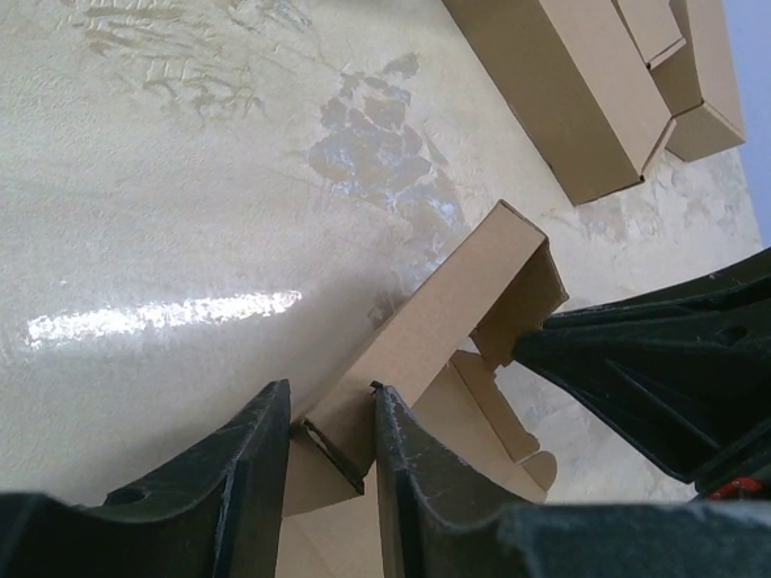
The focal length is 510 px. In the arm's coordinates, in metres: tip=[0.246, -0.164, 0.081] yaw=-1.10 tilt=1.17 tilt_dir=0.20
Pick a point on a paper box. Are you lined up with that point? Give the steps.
Paper box: at (647, 17)
Where the gripper would land, going straight down: (331, 395)
Offset right in the image ~ 0.288 m
Offset up in the image ~ 0.304 m
Image right, in the arm's axes = (cos(yaw), sin(yaw)) = (cos(-1.10), sin(-1.10)) = (0.454, -0.891)
Image up, in the arm's axes = (-sin(yaw), cos(yaw)) = (0.891, 0.454)
Move = offset right * image right + offset up * image up = 0.288 * (0.454, -0.891) + 0.304 * (0.891, 0.454) = (0.402, -0.119) m
Target = tip + move = (0.246, -0.164) + (0.402, -0.119) = (0.648, -0.283) m
Length of the move = sqrt(0.402**2 + (-0.119)**2) = 0.419 m
Lined up (within 0.02 m)? 0.419 >= 0.02, so no
